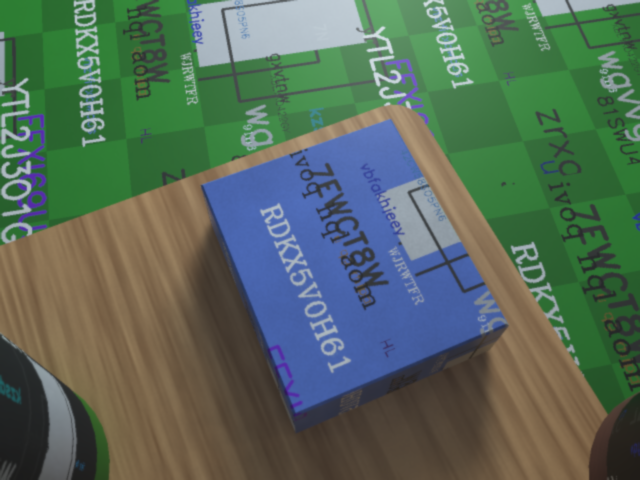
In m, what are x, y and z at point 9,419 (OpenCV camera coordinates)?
(-0.066, 0.038, 0.146)

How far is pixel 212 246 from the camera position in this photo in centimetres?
25.5

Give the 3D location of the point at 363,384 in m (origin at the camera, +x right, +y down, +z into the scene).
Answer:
(0.013, 0.043, 0.205)

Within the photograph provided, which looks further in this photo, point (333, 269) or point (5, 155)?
point (5, 155)

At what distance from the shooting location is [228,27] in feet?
0.990

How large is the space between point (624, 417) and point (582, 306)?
50 mm

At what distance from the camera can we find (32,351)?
23.6 centimetres

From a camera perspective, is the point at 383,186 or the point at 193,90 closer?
the point at 383,186

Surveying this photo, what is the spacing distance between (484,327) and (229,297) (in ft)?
0.294

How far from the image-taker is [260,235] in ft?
0.743

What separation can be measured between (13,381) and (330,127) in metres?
0.165

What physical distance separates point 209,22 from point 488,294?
0.571 ft

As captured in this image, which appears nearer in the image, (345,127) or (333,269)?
(333,269)

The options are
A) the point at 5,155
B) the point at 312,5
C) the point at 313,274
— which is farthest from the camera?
the point at 312,5

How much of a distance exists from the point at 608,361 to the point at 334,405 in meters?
0.099

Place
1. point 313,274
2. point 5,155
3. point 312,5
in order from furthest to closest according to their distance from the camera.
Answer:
point 312,5, point 5,155, point 313,274

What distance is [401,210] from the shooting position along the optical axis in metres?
0.231

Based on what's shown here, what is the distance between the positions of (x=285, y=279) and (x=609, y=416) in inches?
4.52

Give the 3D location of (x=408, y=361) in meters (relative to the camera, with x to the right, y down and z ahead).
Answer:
(0.027, 0.037, 0.208)

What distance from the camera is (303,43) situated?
29.9 centimetres

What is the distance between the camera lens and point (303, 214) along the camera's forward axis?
230 millimetres

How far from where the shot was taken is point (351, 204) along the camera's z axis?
232 mm

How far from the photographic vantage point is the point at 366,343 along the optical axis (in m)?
0.211
